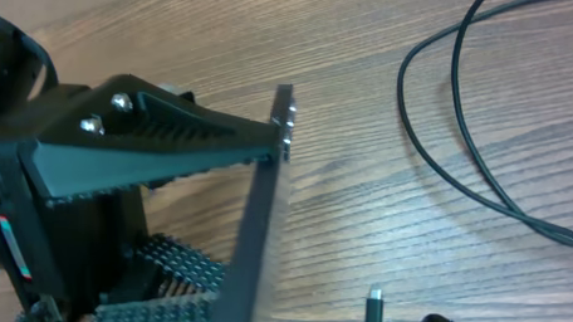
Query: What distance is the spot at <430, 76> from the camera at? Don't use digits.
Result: Thirty-six centimetres.
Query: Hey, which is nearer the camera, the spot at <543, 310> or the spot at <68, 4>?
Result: The spot at <543, 310>.
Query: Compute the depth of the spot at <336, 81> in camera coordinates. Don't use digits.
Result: Thirty-eight centimetres.
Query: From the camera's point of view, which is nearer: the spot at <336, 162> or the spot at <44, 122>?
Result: The spot at <44, 122>.
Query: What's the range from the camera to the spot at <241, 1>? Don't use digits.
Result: Forty-five centimetres.
